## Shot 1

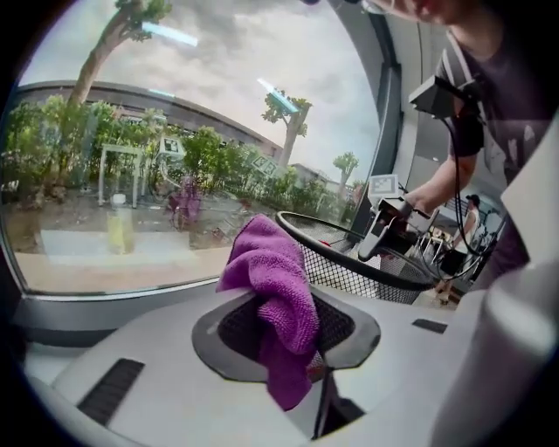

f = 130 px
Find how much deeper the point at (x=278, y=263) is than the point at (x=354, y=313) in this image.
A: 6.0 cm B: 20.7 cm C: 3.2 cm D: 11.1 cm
C
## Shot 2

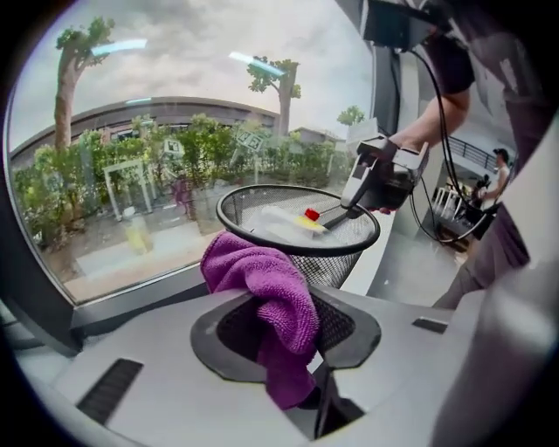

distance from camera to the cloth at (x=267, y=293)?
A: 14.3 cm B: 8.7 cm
B
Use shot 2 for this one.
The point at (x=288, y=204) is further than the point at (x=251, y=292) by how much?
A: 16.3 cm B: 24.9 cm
A
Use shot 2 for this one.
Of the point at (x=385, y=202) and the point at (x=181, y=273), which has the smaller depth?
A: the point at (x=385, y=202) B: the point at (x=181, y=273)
A
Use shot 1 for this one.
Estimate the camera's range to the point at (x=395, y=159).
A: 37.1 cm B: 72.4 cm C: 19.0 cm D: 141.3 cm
D
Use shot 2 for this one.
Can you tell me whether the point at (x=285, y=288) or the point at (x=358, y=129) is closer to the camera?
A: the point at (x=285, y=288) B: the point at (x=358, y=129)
A
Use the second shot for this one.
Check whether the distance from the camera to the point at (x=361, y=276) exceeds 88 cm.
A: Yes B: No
B
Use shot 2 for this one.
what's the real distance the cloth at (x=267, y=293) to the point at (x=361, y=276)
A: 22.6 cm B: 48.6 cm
B
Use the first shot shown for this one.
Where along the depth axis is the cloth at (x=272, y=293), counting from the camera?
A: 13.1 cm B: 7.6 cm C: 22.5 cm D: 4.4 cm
B
